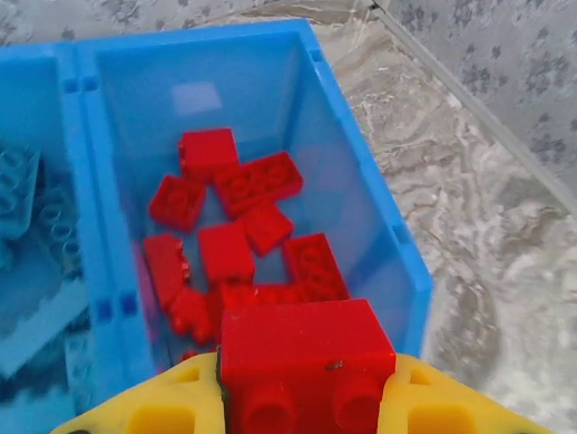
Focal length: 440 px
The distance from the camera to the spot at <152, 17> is 43 centimeters.
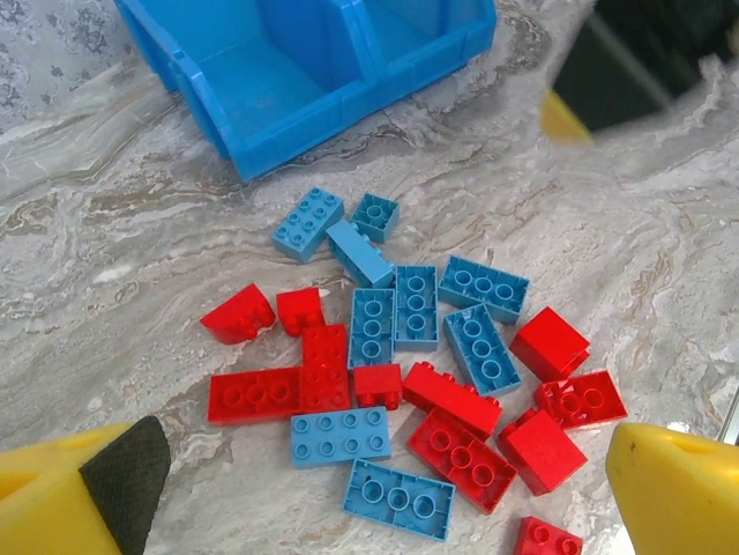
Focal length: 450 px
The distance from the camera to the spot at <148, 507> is 9 centimeters.
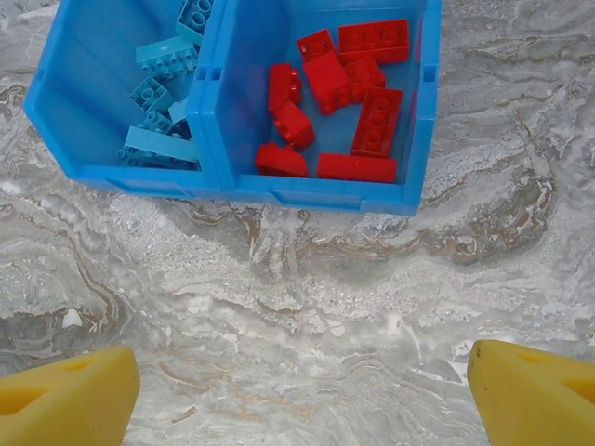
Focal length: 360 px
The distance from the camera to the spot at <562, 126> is 31 centimeters.
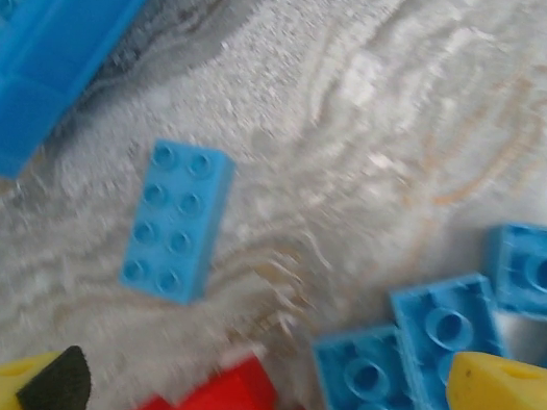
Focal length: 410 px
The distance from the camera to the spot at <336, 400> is 14 centimeters.
